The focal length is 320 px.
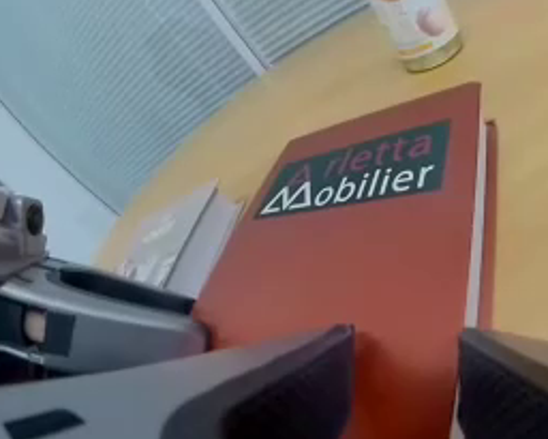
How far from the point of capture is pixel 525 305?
101 mm

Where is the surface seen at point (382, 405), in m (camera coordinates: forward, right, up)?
(0.112, 0.035, -0.071)

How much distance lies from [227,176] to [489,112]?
0.326 meters

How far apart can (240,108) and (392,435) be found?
666 millimetres

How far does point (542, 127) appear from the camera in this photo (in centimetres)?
13.4

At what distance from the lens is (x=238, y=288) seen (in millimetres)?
184

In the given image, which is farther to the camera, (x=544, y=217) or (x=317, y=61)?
(x=317, y=61)

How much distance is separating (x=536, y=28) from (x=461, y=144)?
20.0 cm

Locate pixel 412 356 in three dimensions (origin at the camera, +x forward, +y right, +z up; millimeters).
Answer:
(110, 47, -53)

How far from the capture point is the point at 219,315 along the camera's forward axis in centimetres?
18.4

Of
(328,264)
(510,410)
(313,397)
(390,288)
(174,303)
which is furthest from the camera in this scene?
(174,303)

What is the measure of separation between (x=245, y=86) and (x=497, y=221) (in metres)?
0.828

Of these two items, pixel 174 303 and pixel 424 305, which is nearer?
pixel 424 305

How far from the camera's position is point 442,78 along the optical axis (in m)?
0.239

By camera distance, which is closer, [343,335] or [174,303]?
[343,335]

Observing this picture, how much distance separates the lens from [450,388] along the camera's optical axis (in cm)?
9.8

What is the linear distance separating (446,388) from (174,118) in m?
1.113

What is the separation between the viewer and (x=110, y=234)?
753mm

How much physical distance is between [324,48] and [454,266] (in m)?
0.605

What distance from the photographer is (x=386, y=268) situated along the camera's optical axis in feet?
0.419

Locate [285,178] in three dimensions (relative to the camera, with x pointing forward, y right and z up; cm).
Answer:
(21.1, 0.7, 2.6)

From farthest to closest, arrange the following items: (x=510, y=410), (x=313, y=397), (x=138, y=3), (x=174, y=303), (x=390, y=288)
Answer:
(x=138, y=3) > (x=174, y=303) > (x=390, y=288) > (x=313, y=397) > (x=510, y=410)

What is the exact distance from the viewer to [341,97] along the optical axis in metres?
0.356
